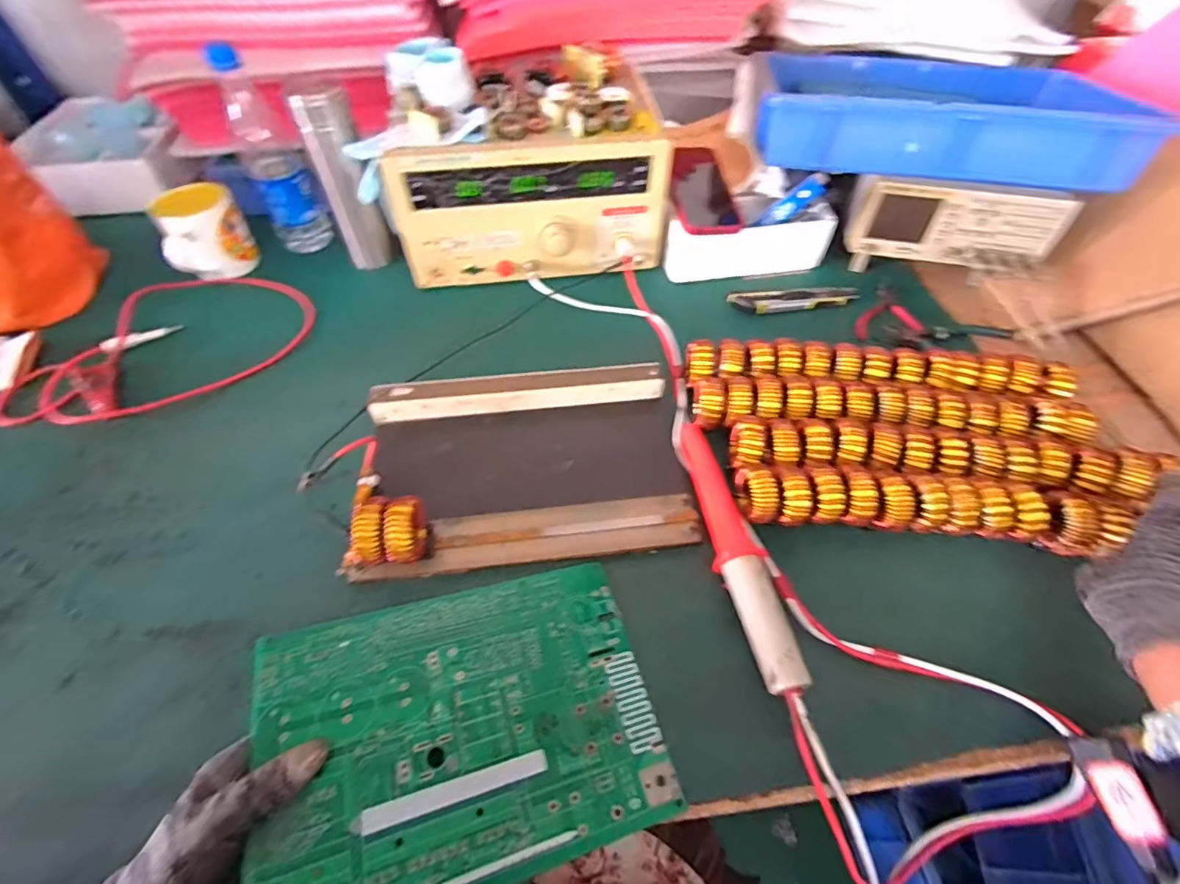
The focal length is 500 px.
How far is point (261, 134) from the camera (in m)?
0.617
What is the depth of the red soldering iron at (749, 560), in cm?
43.0
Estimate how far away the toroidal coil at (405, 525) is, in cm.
41.0
